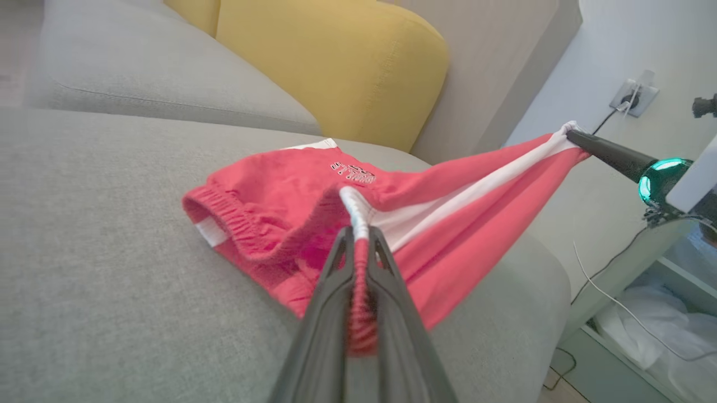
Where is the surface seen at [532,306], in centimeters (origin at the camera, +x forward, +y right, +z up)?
(31.4, 20.2, -10.8)

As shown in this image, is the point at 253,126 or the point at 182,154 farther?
the point at 253,126

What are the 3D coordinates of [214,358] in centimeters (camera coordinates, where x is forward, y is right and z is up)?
(13.5, -7.3, -7.3)

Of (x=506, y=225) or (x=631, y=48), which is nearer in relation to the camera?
(x=506, y=225)

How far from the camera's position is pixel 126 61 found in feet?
1.66

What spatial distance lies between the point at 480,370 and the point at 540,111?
3.413 feet

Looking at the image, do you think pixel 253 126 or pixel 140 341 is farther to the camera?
pixel 253 126

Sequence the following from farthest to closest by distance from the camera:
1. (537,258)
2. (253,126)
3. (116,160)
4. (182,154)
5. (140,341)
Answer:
(253,126) > (537,258) > (182,154) > (116,160) > (140,341)

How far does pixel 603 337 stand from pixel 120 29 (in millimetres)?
1624

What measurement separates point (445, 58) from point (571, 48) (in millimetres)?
462

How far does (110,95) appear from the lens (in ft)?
1.41

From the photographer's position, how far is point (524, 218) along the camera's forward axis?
0.16 meters

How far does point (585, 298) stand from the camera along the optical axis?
87.7cm

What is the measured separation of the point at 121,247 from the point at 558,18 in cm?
104.6

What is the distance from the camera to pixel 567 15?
747mm

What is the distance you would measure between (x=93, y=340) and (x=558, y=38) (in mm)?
1160

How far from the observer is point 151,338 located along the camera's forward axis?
130 millimetres

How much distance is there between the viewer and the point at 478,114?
840 mm

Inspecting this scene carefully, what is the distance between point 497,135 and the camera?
3.066ft

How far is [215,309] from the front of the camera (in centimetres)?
15.4

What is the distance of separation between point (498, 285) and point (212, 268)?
29.3 centimetres

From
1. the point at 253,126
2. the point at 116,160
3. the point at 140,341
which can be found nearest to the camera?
the point at 140,341

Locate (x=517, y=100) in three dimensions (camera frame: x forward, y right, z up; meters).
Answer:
(0.863, 0.507, 0.364)
